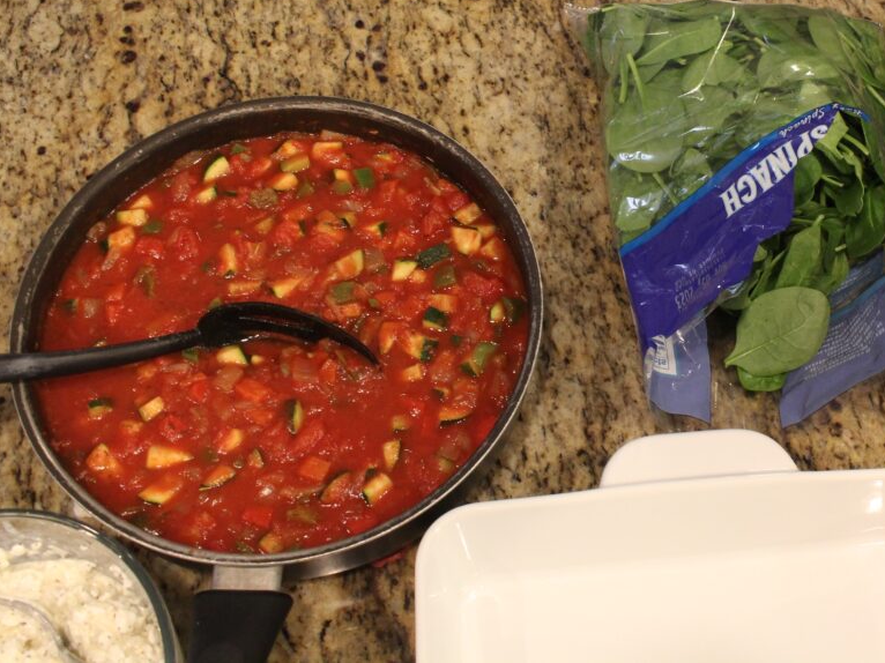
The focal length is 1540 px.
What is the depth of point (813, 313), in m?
0.875
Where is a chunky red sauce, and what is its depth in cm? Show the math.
Position in the image: (287, 396)
Edge pixels: (52, 438), (510, 254)
Size in the image = sqrt((510 - 52)^2 + (438 - 254)^2) = 494 px
Physical size ≈ 27.5 cm
Distance from the camera = focal length * physical size / size in the image = 1540 * 27.5 / 494 = 85.7 cm
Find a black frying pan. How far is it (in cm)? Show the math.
Position in the image: (260, 574)
Edge pixels: (228, 660), (294, 97)
Size in the image = sqrt((294 - 228)^2 + (660 - 97)^2) = 567 px
Physical size ≈ 30.9 cm
Distance from the camera = focal length * physical size / size in the image = 1540 * 30.9 / 567 = 83.9 cm
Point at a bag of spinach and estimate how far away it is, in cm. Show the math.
Position in the image: (752, 196)
Edge pixels: (706, 1), (805, 412)
Size in the image = sqrt((805 - 706)^2 + (412 - 1)^2) = 423 px
Physical size ≈ 24.7 cm
Distance from the camera = focal length * physical size / size in the image = 1540 * 24.7 / 423 = 89.9 cm
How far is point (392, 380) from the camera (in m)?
0.853
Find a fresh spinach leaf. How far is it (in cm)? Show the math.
Position in the image: (780, 330)
Edge pixels: (729, 365), (826, 297)
Size in the image = sqrt((826 - 729)^2 + (365 - 297)^2) = 118 px
Physical size ≈ 6.8 cm
Distance from the camera = focal length * physical size / size in the image = 1540 * 6.8 / 118 = 88.7 cm
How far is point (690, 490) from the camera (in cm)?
77.8
